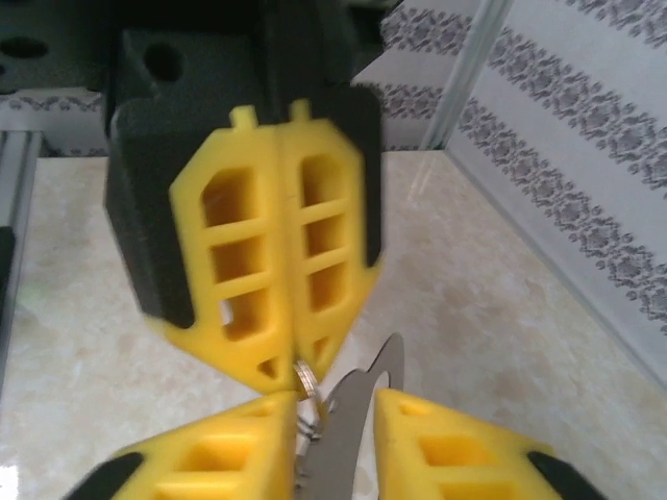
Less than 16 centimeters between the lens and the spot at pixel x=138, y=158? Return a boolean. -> True
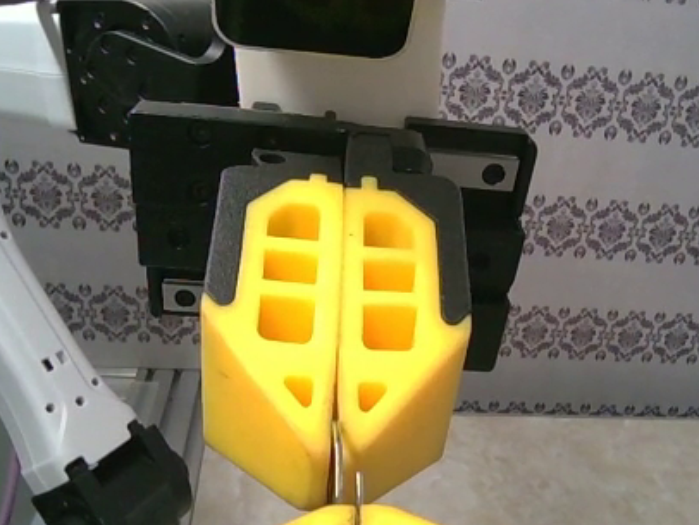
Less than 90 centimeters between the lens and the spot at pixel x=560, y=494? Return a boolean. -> True
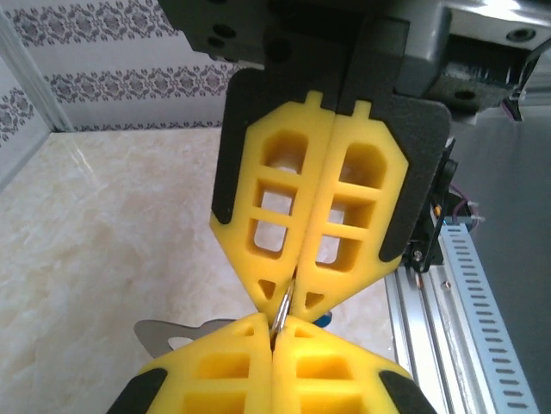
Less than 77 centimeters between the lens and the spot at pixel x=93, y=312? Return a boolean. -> True
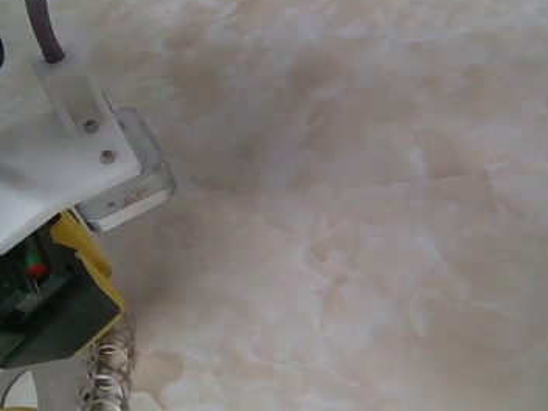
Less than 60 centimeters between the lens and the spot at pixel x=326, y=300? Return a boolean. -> True
